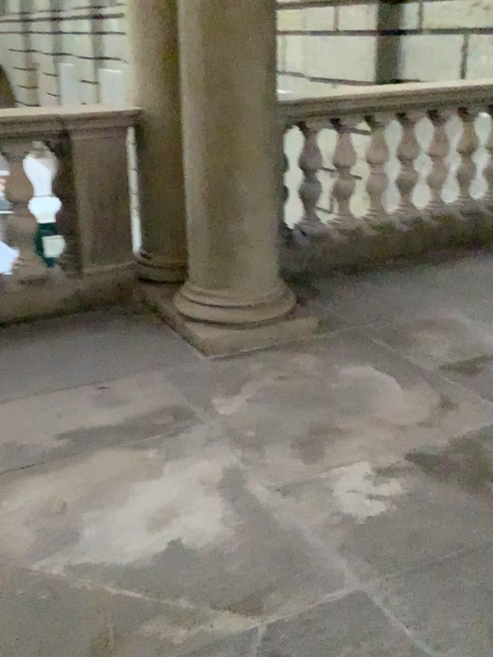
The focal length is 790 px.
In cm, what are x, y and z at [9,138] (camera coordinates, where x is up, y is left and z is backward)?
(88, 110, -360)

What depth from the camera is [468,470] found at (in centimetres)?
256

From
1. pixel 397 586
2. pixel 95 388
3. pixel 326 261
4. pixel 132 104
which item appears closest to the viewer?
pixel 397 586

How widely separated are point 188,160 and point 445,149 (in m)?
2.16

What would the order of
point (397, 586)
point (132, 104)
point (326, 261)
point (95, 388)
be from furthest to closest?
1. point (326, 261)
2. point (132, 104)
3. point (95, 388)
4. point (397, 586)

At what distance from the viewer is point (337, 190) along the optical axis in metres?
4.59

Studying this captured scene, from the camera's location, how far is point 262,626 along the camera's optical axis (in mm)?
1930

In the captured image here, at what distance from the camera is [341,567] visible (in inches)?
83.9

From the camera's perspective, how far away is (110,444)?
2.75 m

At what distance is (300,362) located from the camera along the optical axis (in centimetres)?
335

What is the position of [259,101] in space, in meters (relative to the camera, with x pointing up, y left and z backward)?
(0.95, -0.05, -3.26)

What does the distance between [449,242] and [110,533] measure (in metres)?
3.30

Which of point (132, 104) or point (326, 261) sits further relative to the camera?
point (326, 261)

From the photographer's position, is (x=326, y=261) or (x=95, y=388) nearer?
(x=95, y=388)

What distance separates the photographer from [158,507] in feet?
7.85

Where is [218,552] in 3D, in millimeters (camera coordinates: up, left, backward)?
(-606, 77, -2191)

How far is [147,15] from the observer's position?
11.9ft

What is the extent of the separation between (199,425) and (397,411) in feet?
2.40

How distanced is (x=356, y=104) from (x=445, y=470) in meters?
2.50

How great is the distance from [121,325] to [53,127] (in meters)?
0.98

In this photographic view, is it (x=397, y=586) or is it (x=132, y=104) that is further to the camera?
(x=132, y=104)

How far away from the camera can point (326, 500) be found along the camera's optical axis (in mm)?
2421

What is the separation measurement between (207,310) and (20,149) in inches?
46.1
